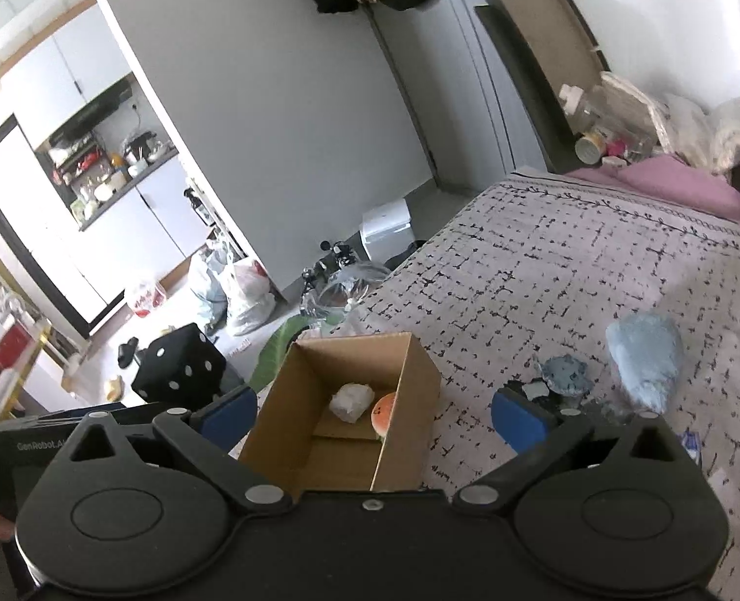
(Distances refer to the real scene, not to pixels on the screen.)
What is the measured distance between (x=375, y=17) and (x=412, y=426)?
5.184 ft

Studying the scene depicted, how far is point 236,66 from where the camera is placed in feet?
3.442

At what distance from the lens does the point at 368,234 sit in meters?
1.397

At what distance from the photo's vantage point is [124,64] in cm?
161.4

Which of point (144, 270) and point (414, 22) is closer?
point (414, 22)

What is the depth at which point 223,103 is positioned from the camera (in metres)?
1.090

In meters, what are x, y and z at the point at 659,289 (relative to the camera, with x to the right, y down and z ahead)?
(0.352, -0.013, 0.341)

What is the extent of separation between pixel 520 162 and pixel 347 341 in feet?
3.859

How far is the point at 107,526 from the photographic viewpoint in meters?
0.038

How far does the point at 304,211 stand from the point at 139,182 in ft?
4.587

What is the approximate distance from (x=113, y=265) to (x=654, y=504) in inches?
108.18

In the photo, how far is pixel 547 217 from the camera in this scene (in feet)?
1.683

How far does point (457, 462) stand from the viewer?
32.8cm

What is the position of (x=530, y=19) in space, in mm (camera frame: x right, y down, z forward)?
(357, -630, 576)

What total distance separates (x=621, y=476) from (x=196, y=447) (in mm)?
87

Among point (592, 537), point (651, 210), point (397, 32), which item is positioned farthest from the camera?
point (397, 32)

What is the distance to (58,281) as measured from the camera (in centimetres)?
215.0

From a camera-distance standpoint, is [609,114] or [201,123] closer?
[609,114]

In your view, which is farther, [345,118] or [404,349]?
[345,118]

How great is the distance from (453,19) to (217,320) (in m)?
1.586

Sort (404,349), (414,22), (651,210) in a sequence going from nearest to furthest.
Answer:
(404,349)
(651,210)
(414,22)

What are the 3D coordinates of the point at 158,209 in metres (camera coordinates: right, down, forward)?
(-1.405, -0.606, 2.083)

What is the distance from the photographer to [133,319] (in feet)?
7.247
